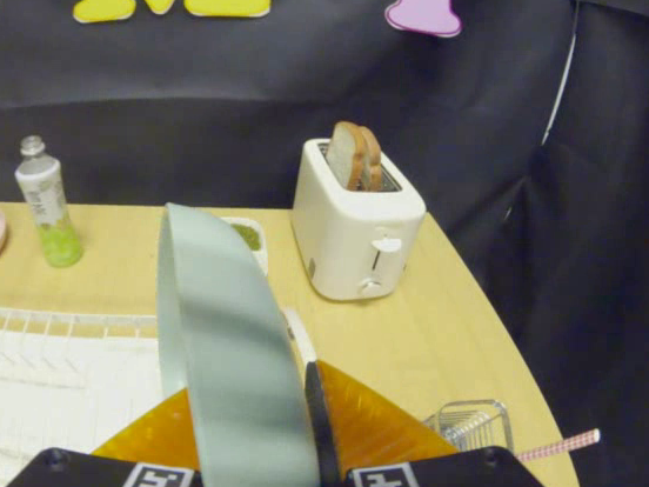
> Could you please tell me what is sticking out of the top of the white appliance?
Slices of bread.
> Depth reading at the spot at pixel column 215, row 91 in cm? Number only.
61.8
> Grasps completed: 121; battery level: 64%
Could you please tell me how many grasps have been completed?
121 grasps.
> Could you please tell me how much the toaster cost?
I'm sorry, but I can't tell the toaster's price from the photo.
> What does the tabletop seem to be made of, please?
The tabletop seems to be made of light-coloured wood or a wood-look laminate.
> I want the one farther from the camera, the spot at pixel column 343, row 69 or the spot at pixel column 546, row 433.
spot at pixel column 343, row 69
